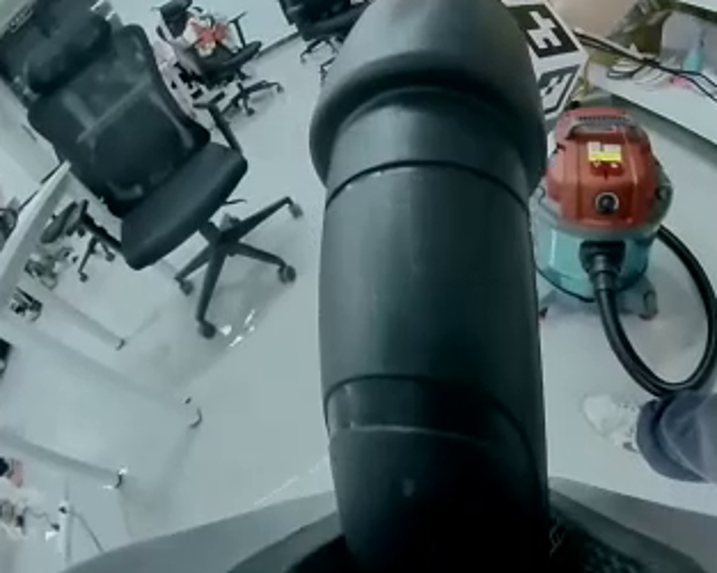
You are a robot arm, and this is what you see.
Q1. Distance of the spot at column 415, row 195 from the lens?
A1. 0.08 m

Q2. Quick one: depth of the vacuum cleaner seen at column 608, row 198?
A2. 0.50 m

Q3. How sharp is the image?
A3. Rather soft and slightly blurry

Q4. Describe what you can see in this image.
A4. A large black cylindrical part fills the middle of the view, with office chairs on a pale floor to the left and a red and teal vacuum cleaner and someone's foot to the right.

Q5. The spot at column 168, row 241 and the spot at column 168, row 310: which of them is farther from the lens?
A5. the spot at column 168, row 310

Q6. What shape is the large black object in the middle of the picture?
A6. Roughly cylindrical, with a rounded end

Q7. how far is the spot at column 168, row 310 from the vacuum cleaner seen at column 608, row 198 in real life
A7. 1.78 m

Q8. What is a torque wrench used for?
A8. A torque wrench is used to tighten bolts or nuts to a specific torque.

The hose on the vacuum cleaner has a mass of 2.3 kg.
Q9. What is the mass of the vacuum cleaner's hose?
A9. The hose has a mass of 2.3 kg.

